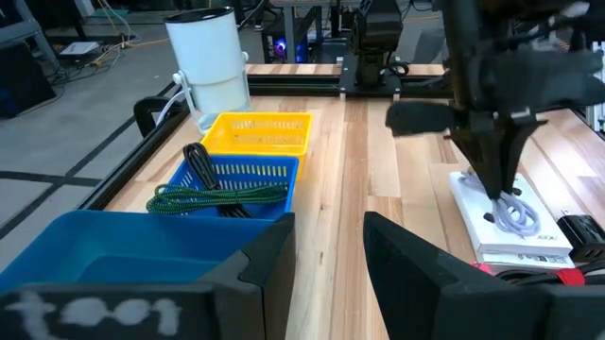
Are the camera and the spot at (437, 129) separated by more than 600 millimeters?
no
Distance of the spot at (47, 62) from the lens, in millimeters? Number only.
3303
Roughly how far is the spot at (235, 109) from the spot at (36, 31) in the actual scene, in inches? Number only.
145
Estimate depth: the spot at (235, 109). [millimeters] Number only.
540
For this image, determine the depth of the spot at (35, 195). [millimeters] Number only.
1810
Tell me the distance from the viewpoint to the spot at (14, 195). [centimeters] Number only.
182
